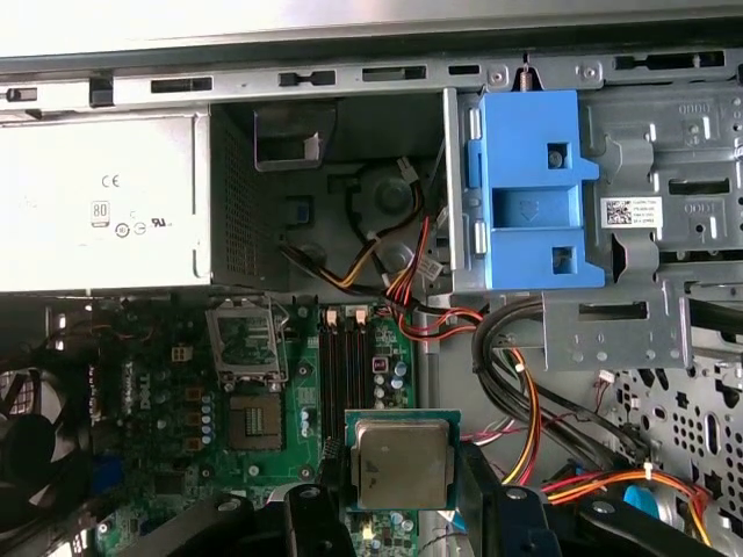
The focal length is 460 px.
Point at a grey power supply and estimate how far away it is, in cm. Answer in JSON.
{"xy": [106, 197], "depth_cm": 20.7}
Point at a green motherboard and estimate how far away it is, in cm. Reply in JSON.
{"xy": [164, 384], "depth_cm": 34.4}
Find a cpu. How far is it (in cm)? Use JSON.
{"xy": [401, 463], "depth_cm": 15.0}
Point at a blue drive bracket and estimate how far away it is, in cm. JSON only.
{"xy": [528, 192], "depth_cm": 19.3}
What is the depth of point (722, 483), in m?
0.231
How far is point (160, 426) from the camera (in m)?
0.337
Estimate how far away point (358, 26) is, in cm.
19.0
